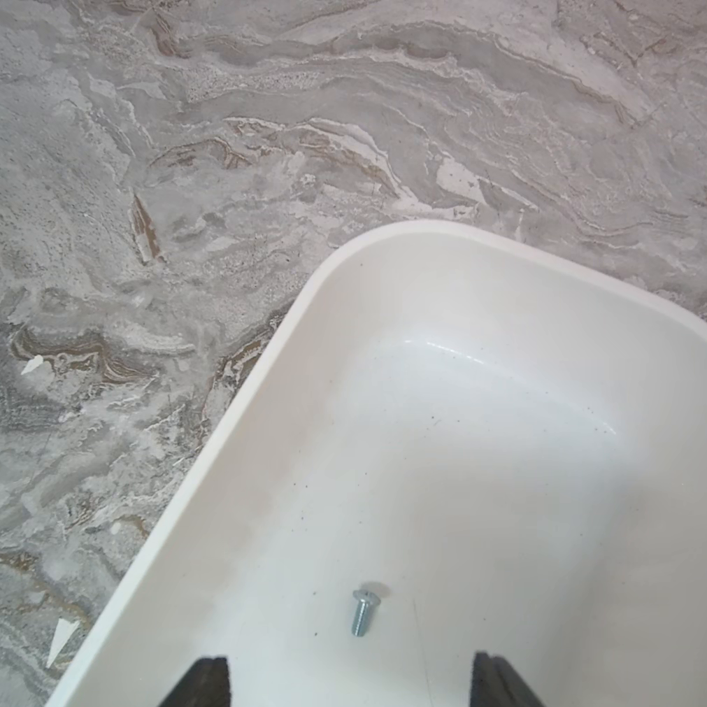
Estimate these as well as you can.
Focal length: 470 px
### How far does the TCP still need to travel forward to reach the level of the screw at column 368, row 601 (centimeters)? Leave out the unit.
8.0

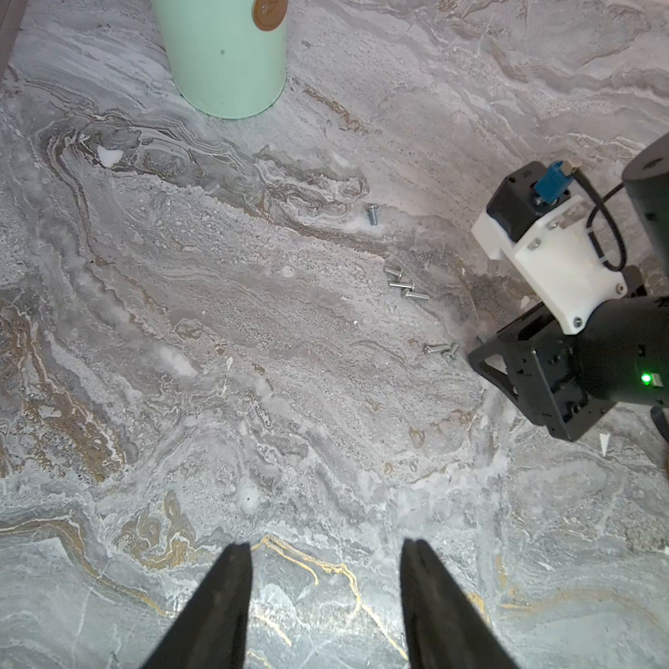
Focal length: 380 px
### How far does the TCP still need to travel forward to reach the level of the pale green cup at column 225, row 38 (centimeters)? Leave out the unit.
27.4

